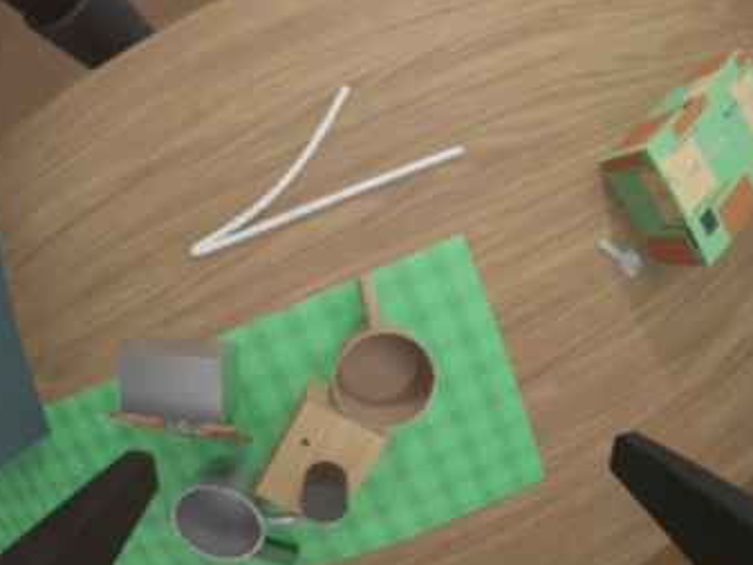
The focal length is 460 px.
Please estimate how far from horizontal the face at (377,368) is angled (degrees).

0

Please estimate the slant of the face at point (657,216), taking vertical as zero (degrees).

0

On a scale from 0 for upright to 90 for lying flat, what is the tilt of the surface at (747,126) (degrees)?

90

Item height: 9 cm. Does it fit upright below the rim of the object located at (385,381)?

Nope

